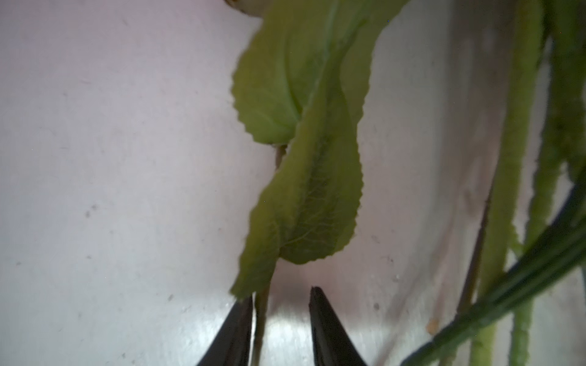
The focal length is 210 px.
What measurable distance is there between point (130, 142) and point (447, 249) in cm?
16.6

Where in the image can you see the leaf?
(304, 196)

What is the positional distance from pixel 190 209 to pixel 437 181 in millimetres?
121

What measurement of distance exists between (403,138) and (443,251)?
0.174 feet

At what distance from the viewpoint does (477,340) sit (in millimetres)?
77

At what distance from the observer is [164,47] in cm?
10.6

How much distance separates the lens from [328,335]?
0.07 metres

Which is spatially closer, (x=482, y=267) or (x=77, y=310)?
(x=482, y=267)

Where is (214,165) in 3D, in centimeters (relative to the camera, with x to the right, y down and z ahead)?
(-3.5, -0.8, 10.6)

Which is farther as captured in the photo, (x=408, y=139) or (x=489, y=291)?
(x=408, y=139)

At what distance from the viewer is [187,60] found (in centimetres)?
10.5

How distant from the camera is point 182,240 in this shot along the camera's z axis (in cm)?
10.9

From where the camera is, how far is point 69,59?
111 mm

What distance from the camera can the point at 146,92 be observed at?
0.353 feet

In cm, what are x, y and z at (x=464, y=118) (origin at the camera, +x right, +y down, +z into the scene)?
(8.0, -2.6, 9.0)

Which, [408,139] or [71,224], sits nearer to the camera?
[408,139]

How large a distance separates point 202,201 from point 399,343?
0.12m

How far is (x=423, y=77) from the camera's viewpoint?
9.1cm
